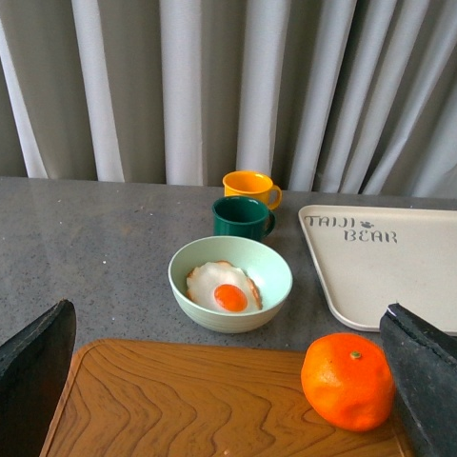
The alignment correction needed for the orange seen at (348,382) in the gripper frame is 4.2 inches right and 6.4 inches down.
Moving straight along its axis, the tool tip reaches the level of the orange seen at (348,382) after 4.2 inches.
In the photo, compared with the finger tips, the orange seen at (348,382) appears lower.
